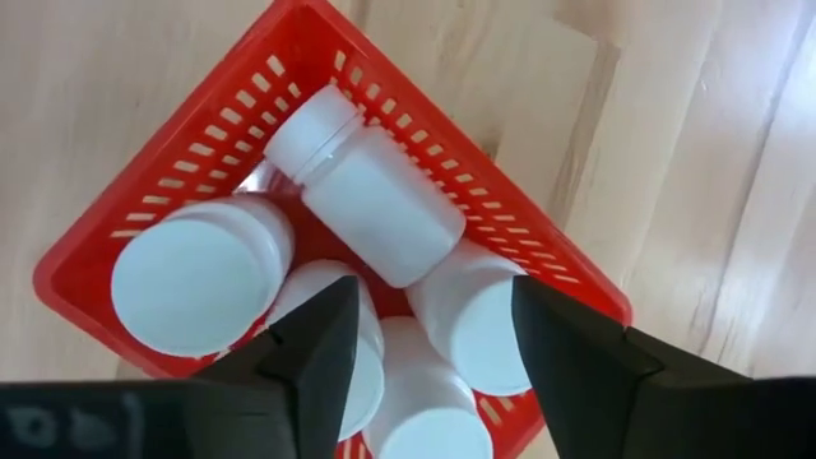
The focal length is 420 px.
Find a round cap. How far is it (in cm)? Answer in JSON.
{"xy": [191, 282], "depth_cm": 10.3}
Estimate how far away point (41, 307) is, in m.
0.160
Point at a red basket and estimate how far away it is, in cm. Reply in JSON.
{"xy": [301, 50], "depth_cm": 12.7}
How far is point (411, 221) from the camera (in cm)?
13.3
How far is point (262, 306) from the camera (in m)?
0.108
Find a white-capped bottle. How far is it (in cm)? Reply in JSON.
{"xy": [372, 196], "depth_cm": 13.0}
